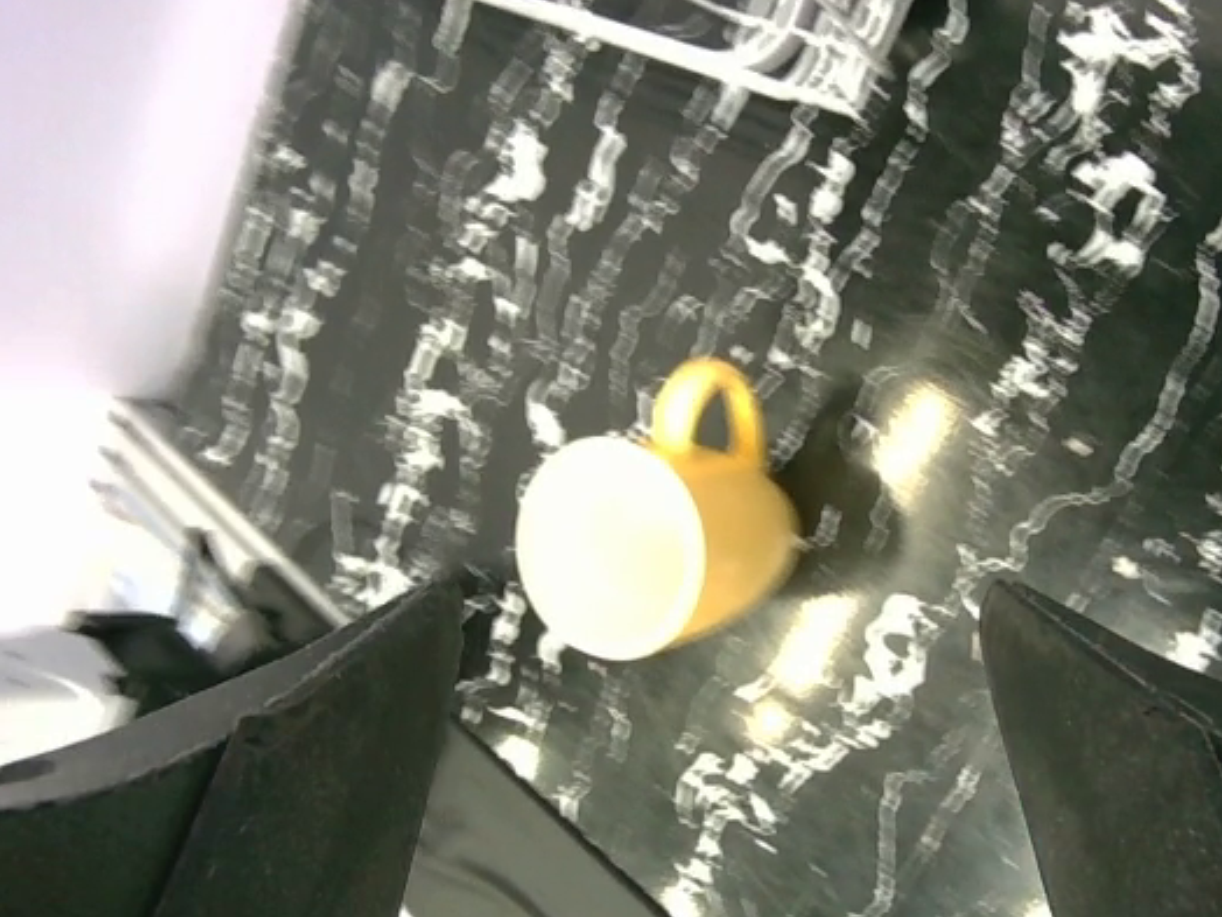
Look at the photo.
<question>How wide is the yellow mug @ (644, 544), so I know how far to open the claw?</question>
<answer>approx. 11.5 cm</answer>
